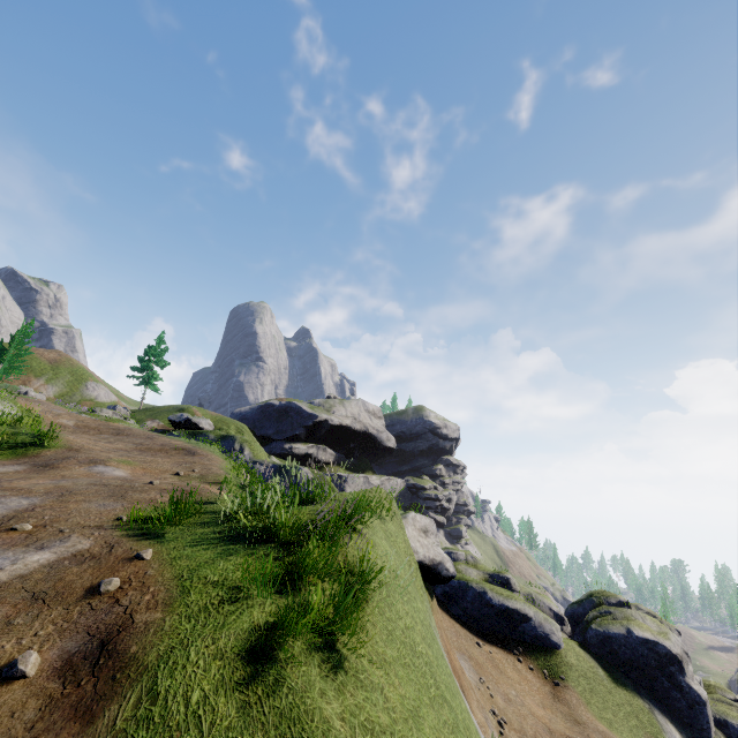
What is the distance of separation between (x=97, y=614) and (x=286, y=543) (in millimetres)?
2885

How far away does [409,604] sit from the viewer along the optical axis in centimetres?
831

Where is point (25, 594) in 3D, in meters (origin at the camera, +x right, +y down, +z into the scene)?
(-4.21, 2.76, 4.52)

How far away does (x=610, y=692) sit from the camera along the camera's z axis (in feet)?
58.3

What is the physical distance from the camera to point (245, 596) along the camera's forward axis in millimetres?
5008

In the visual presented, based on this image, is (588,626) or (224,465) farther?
(588,626)

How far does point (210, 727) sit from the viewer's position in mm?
3613

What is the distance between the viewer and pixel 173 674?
12.4ft

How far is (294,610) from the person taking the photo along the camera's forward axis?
4.87 meters

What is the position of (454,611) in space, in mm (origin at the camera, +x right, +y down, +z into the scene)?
(4613, 13033, 19812)

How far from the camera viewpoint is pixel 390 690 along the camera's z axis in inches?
206

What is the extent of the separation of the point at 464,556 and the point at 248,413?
4125cm

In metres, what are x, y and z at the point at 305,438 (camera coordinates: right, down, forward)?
(-9.32, 10.16, 53.72)

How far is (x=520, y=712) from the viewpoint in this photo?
14.6 m

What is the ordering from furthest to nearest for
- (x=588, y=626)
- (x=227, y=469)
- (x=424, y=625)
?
1. (x=588, y=626)
2. (x=227, y=469)
3. (x=424, y=625)

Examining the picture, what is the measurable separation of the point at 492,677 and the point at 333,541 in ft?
47.3

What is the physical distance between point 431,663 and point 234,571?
15.4 feet

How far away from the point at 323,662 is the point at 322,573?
1.39 meters

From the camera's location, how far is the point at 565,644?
19.5m

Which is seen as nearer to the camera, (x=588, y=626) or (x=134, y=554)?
(x=134, y=554)

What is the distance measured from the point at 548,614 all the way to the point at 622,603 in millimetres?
5003

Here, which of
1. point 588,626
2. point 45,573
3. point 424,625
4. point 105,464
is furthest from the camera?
point 588,626

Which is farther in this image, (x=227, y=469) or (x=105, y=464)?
(x=227, y=469)
